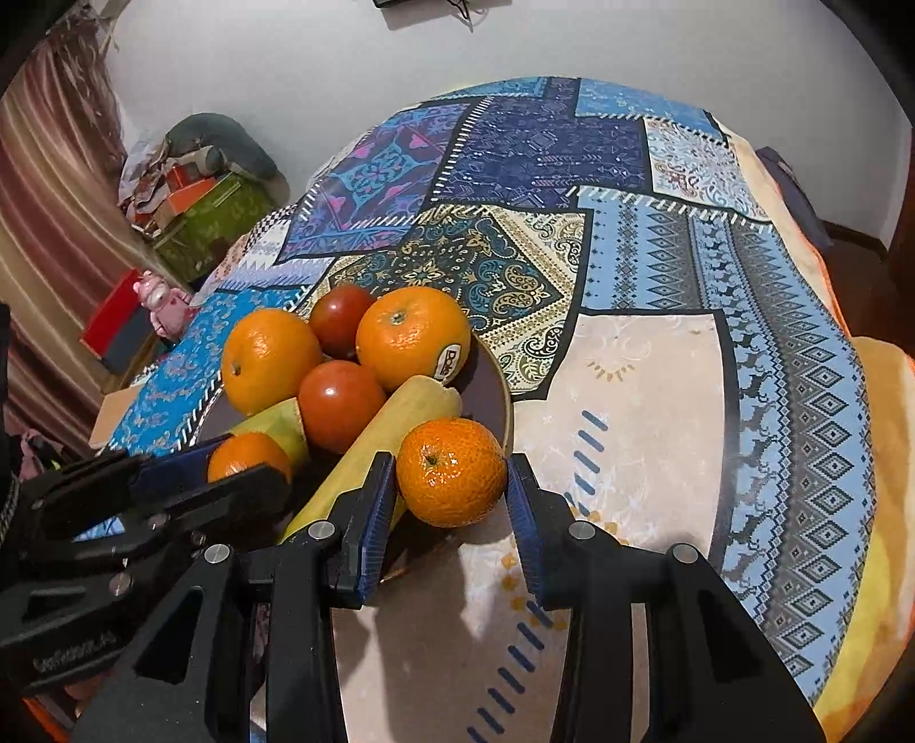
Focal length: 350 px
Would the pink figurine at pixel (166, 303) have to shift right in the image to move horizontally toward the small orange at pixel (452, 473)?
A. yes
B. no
A. yes
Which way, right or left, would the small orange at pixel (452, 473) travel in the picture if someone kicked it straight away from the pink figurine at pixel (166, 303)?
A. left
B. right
B. right
